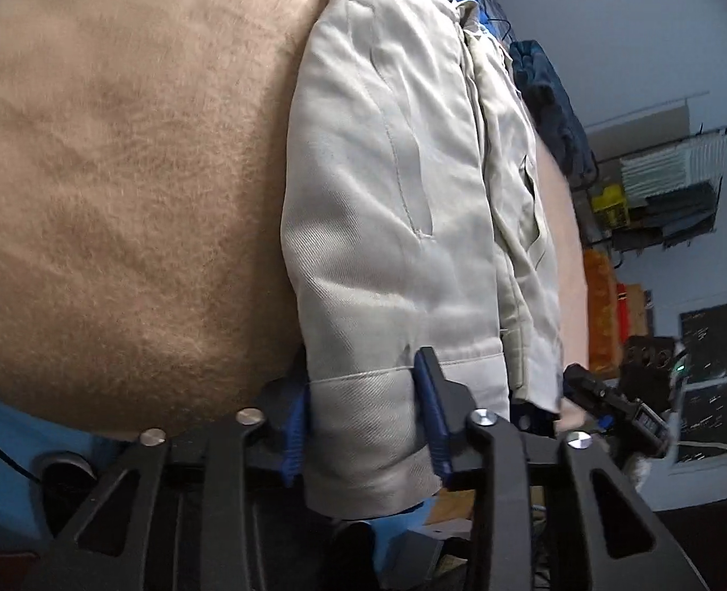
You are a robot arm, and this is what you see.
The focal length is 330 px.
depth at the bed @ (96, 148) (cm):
8
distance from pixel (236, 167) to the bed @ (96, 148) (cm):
6
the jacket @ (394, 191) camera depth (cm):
14
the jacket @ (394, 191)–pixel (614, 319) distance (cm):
224
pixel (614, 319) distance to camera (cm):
168
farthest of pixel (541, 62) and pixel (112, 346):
pixel (541, 62)
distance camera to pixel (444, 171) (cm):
18
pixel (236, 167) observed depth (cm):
12
